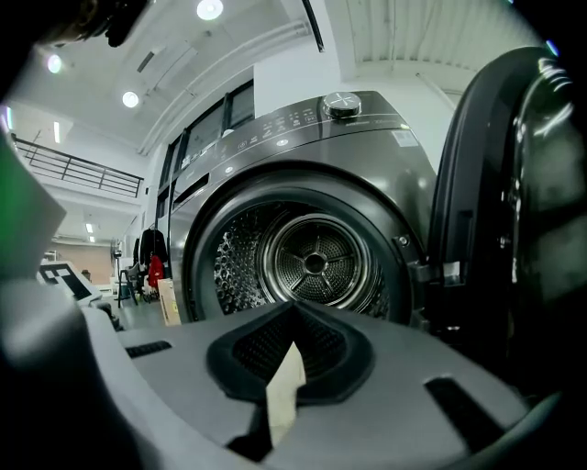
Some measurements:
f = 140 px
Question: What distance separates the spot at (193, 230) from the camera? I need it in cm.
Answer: 26.7 cm

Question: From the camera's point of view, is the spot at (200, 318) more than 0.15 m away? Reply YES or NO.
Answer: YES

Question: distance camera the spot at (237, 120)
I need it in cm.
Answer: 220.8 cm

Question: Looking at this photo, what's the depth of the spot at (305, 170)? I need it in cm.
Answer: 20.1 cm

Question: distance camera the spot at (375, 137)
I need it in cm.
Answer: 16.5 cm

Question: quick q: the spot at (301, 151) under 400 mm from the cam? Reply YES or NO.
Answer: YES

